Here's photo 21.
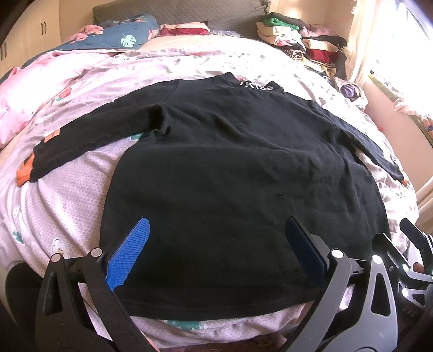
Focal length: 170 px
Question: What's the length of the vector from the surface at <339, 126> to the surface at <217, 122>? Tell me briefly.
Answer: Straight line: 31.5 cm.

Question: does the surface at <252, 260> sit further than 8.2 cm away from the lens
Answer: yes

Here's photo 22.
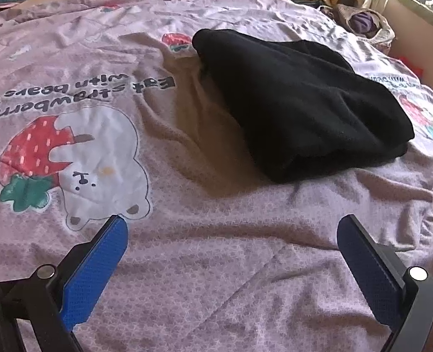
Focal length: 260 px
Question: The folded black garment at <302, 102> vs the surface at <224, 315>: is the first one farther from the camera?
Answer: yes

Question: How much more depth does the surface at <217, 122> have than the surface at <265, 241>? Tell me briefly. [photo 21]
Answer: By about 10.6 cm.

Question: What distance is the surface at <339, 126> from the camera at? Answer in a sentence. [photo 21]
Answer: I'd say 32.4 cm.

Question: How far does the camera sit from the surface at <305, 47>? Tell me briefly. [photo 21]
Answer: 117.1 cm.

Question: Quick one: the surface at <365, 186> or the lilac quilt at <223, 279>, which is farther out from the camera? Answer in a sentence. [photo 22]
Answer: That would be the surface at <365, 186>.

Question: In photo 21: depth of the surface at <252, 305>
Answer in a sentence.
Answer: The camera is 11.5 cm from the surface at <252, 305>.

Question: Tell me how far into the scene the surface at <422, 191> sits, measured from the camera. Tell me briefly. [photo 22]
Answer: Roughly 22.2 cm.

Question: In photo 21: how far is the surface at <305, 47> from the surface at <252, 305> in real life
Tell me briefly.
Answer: Around 197.0 cm.

